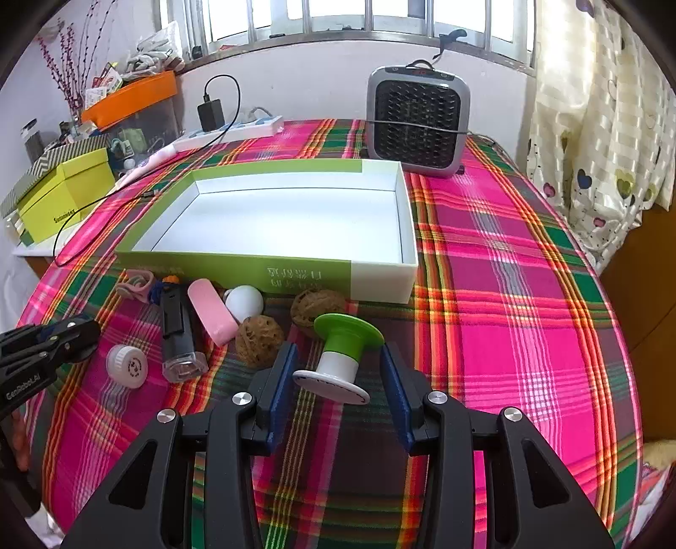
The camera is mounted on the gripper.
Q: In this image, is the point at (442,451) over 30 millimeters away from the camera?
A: yes
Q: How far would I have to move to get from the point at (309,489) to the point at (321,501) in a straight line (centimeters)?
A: about 0.9 centimeters
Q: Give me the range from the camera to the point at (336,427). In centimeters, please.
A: about 11.7 centimeters
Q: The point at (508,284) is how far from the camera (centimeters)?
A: about 17.1 centimeters
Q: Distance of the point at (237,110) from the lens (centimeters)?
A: about 53.1 centimeters
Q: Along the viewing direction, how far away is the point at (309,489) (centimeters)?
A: about 9.5 centimeters
